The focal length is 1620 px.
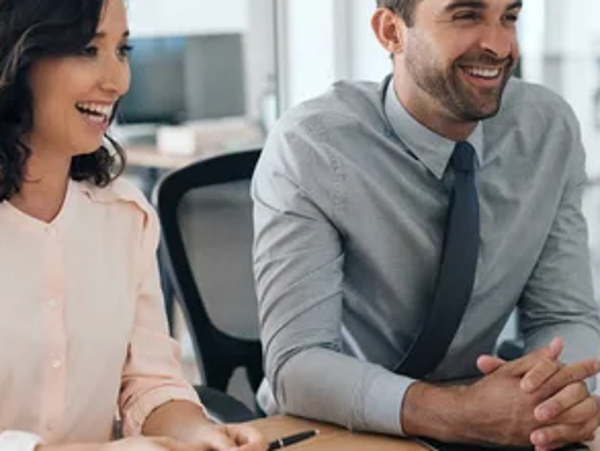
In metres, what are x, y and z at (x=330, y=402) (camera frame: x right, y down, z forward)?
(0.04, 0.23, 2.12)

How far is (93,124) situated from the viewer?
1.97 meters

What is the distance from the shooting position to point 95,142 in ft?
6.48

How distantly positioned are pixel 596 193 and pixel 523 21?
0.49m

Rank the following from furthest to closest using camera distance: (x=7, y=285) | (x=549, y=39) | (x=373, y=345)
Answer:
1. (x=549, y=39)
2. (x=373, y=345)
3. (x=7, y=285)

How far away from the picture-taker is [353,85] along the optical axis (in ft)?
8.55

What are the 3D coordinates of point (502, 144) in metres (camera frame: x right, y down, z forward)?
(0.31, -0.13, 2.55)

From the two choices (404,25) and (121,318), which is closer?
(121,318)

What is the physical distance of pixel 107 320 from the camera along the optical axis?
80.5 inches

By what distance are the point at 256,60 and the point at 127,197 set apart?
2.52 meters

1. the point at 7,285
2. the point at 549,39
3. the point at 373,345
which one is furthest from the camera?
the point at 549,39

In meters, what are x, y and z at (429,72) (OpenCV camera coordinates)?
(0.19, -0.23, 2.46)

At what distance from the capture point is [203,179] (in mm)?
2821

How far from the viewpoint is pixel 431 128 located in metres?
2.49

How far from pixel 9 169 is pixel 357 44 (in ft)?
7.04

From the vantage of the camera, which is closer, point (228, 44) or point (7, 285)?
point (7, 285)

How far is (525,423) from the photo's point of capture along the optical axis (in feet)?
6.50

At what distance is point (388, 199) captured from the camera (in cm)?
243

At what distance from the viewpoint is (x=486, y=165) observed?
2.52 m

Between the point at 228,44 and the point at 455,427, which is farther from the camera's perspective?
the point at 228,44

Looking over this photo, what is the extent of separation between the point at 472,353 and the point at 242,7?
7.35 feet

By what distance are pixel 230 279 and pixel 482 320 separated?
0.54 meters

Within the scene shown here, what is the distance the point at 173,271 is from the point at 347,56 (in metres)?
1.43
